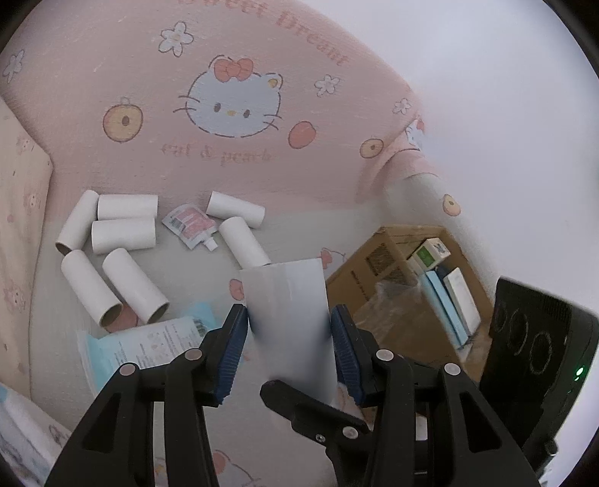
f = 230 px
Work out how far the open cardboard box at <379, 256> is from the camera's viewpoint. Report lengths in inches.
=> 10.1 inches
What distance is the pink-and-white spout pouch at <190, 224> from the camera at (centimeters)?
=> 32.7 centimeters
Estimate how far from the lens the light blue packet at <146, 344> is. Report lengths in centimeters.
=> 18.0 centimeters
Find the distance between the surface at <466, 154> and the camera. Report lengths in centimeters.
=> 48.1 centimeters
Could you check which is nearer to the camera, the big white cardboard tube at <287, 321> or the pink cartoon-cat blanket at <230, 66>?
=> the big white cardboard tube
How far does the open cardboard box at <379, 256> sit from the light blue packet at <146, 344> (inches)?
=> 10.5 inches
